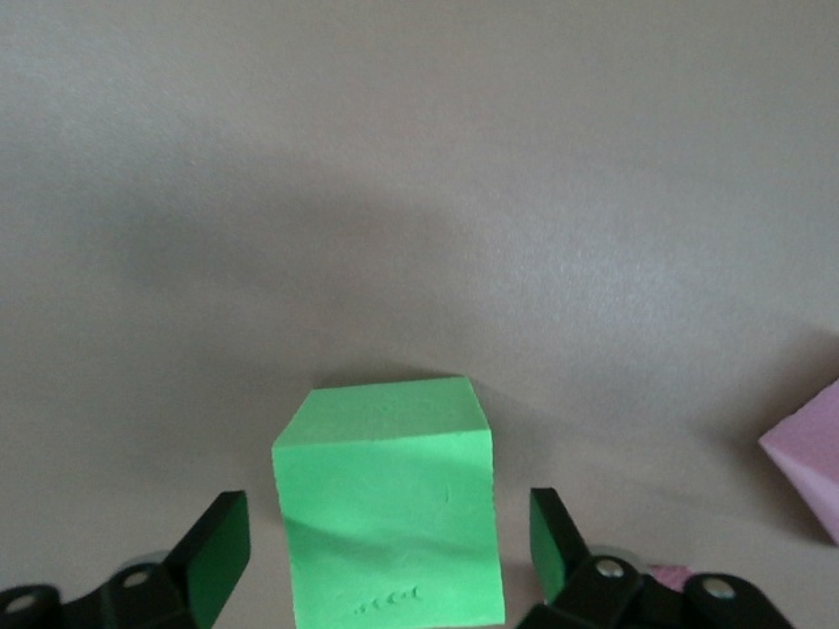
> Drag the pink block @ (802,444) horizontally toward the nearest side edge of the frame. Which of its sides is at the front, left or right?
right
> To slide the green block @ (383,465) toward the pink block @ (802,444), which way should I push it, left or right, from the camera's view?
right
